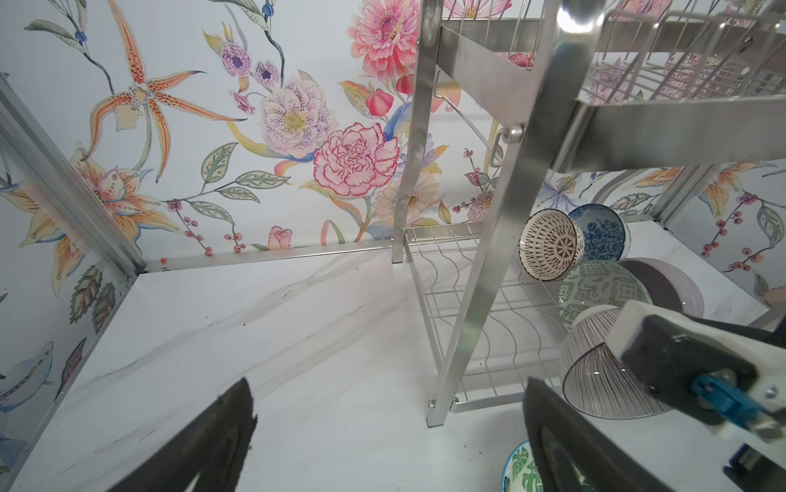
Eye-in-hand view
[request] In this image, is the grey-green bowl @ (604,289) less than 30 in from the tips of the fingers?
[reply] Yes
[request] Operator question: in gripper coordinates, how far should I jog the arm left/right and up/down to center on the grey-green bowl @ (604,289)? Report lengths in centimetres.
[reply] Right: 30 cm; down: 14 cm
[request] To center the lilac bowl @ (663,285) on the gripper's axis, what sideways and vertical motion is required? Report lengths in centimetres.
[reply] Right: 35 cm; down: 12 cm
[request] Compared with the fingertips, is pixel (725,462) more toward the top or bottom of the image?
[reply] Bottom
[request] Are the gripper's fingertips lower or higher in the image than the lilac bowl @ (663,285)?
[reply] Lower
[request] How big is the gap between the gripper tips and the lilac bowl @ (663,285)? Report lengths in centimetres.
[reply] Roughly 43 cm
